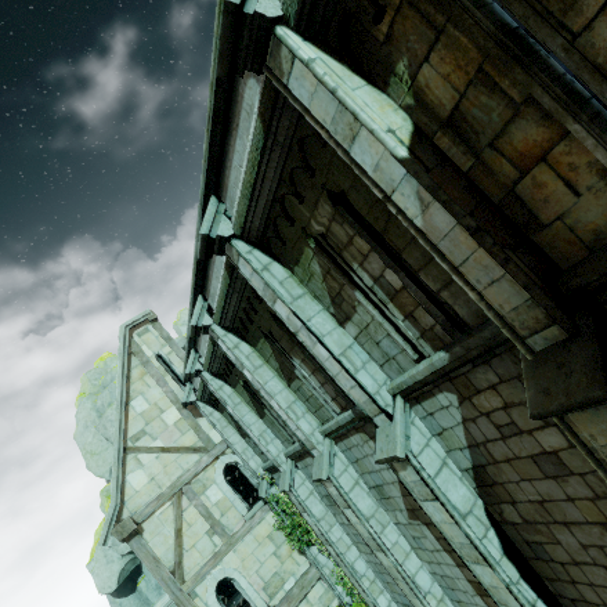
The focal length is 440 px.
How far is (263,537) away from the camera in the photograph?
1622 centimetres

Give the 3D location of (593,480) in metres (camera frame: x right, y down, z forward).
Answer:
(3.18, 1.94, 4.52)

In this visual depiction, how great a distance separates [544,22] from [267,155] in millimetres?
3455

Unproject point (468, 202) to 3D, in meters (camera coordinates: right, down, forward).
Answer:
(1.48, -0.90, 3.85)

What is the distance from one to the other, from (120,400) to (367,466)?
11.1 meters

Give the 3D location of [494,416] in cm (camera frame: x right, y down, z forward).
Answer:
(241, 143, 532)

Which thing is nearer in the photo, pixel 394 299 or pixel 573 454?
pixel 573 454

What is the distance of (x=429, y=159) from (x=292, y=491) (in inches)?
442

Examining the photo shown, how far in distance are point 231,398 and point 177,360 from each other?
5.50 m

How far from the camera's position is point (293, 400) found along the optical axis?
33.5ft

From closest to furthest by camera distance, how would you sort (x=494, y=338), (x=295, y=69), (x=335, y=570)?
(x=295, y=69)
(x=494, y=338)
(x=335, y=570)

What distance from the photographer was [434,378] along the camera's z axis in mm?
5824

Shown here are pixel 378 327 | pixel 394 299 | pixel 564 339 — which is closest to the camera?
pixel 564 339

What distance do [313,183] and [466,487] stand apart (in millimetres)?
4961

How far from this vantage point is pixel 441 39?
11.7 ft

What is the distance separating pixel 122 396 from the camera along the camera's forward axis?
17.0m

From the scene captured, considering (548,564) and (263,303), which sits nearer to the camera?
(548,564)

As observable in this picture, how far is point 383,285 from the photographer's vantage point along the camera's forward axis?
5.78m

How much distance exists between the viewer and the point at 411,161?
3.87 meters

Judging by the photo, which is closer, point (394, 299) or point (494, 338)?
point (494, 338)

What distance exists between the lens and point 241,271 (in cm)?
766

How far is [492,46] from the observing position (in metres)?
3.25

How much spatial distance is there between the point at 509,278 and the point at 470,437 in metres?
3.03
